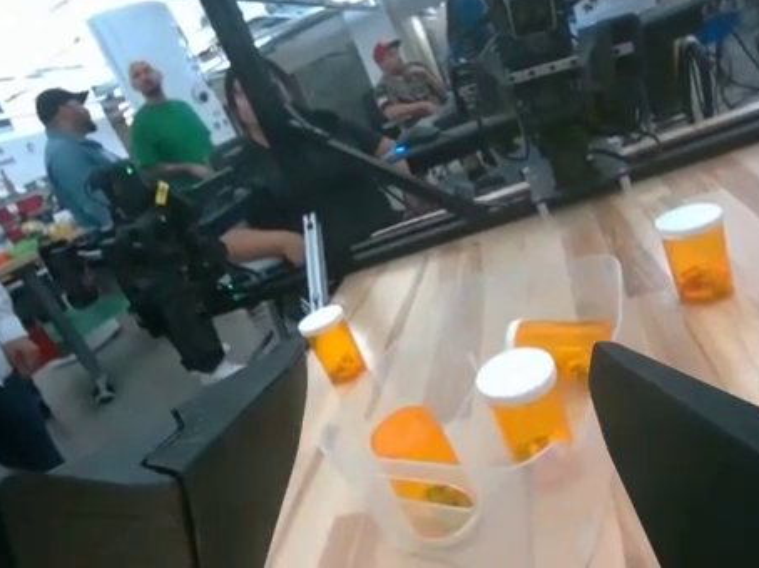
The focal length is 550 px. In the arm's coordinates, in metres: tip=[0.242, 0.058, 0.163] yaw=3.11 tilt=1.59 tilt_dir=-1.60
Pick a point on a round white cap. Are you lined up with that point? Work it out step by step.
Round white cap: pixel (323, 318)
Spot straight below the gripper: below the image
Gap right in the image ≈ -0.135 m
Gap up in the image ≈ 0.373 m
Image right, in the arm's axes = (cos(yaw), sin(yaw)) = (cos(3.11), sin(3.11)) = (-1.000, 0.032)
Image up, in the arm's axes = (-sin(yaw), cos(yaw)) = (-0.032, -1.000)
Move = gap right · image right + gap up · image up = -0.135 · (-1.000, 0.032) + 0.373 · (-0.032, -1.000) = (0.123, -0.377) m
Target = tip + move = (0.242, 0.058) + (0.123, -0.377) = (0.365, -0.319) m
Length of the move = √(0.123² + (-0.377)²) = 0.397 m
Lined up (within 0.02 m)? 0.397 ≥ 0.02, so no
